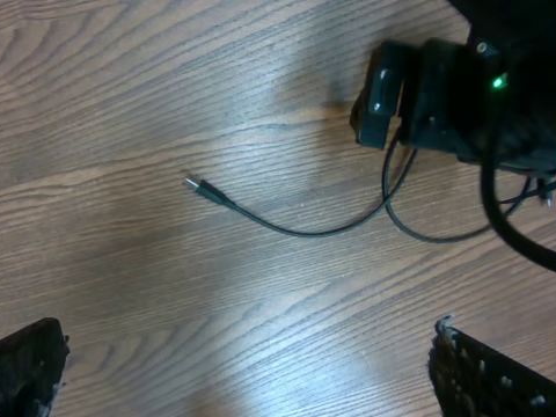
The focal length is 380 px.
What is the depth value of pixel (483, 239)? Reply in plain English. Looking through the camera, pixel (483, 239) is about 39 centimetres away.
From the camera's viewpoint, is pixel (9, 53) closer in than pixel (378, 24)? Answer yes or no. yes
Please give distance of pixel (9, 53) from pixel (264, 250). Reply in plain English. Measured in 3D, the distance from pixel (9, 53) to pixel (264, 250) is 27 centimetres.
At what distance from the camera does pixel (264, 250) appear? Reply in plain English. The picture puts pixel (264, 250) at a depth of 35 centimetres.
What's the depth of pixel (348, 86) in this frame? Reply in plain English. The distance from the camera to pixel (348, 86) is 35 centimetres.
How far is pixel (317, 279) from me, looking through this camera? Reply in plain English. Pixel (317, 279) appears at a camera distance of 36 centimetres.
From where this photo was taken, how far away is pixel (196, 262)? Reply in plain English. The camera depth at pixel (196, 262) is 34 centimetres.
